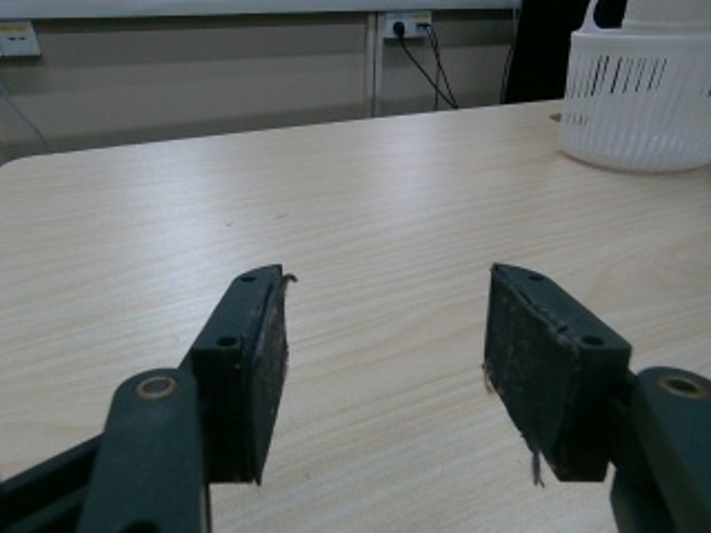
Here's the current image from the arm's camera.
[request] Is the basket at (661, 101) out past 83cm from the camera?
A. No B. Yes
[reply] A. No
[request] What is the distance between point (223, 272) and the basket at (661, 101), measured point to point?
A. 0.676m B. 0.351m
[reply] B. 0.351m
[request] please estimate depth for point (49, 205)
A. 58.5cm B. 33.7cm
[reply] B. 33.7cm
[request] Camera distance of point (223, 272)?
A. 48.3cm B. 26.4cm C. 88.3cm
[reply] B. 26.4cm
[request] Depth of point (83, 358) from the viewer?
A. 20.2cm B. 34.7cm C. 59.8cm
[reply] A. 20.2cm
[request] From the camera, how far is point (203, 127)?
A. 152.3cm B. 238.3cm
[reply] A. 152.3cm
